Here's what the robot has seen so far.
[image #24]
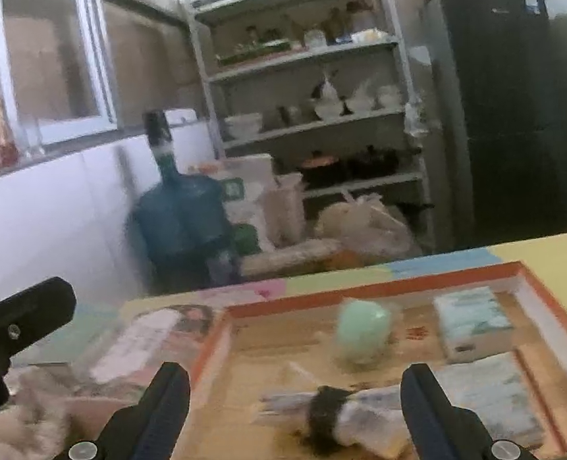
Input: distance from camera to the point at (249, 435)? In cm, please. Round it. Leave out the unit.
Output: 26
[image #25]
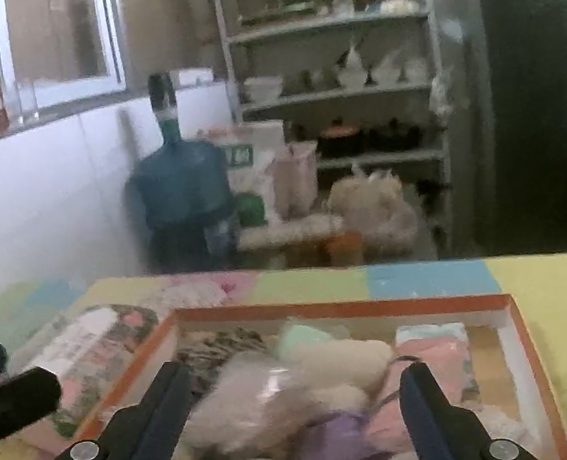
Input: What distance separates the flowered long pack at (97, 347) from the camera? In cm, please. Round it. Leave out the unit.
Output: 28
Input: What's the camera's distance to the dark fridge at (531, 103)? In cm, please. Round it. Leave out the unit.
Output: 146
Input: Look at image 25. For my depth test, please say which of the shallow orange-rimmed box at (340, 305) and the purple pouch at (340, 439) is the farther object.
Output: shallow orange-rimmed box
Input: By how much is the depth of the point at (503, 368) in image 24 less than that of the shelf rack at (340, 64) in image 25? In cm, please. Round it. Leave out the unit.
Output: 174
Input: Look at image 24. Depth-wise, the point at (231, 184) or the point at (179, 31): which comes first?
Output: point at (231, 184)
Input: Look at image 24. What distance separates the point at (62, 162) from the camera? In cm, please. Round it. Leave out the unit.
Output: 83
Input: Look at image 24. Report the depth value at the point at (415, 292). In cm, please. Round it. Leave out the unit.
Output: 36
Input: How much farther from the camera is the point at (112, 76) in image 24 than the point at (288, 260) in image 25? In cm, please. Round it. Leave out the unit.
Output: 17
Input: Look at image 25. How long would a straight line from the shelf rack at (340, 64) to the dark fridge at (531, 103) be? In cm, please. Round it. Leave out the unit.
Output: 96
